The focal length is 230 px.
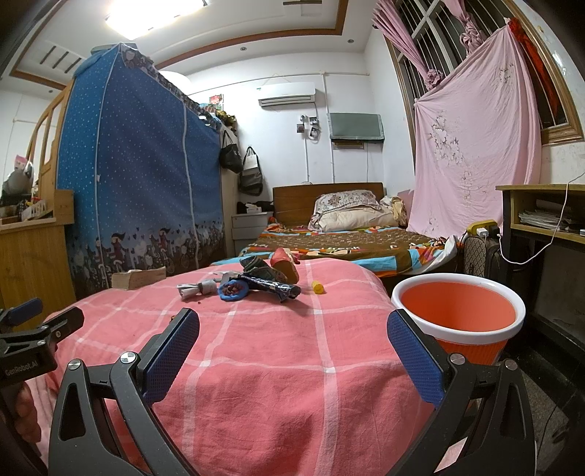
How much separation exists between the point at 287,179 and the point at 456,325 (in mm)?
2698

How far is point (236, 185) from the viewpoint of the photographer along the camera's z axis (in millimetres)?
2716

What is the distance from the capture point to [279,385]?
140 mm

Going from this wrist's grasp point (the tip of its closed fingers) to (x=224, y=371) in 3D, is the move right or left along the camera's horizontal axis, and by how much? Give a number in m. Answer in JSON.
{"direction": "left", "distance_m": 0.053}

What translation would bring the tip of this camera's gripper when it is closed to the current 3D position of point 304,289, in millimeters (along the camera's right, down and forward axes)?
(20, 31, 212)

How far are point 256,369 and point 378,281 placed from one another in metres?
0.302

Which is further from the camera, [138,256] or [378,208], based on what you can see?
[378,208]

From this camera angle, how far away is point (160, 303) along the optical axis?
0.301 metres

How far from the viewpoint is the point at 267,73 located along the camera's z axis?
2.615m

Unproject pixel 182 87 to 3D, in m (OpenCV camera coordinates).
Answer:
(-0.823, -1.198, 1.259)

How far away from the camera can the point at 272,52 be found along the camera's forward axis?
2490 mm

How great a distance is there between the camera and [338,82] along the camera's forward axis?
2575 mm

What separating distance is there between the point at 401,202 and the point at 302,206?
1194 millimetres

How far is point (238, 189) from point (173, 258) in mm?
1766

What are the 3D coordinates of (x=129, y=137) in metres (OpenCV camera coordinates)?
(-0.798, -0.532, 0.813)

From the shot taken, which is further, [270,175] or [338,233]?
[270,175]

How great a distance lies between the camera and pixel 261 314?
0.842ft

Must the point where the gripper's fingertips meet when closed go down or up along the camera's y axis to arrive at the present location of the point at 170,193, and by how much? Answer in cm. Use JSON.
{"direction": "up", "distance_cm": 34.9}

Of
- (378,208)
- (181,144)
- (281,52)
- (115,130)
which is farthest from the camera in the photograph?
(281,52)

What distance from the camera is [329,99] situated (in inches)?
103.66

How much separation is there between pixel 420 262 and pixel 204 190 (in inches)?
62.95

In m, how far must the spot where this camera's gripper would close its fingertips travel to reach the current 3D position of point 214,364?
0.095

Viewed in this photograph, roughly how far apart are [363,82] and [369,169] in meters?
1.397

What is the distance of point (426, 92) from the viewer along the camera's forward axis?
1359 millimetres

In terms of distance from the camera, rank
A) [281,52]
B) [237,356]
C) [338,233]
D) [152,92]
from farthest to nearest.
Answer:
[281,52] > [338,233] > [152,92] > [237,356]

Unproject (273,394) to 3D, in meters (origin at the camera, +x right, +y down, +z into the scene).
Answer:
(-0.012, 0.103, 0.130)

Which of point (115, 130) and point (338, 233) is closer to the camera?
point (115, 130)
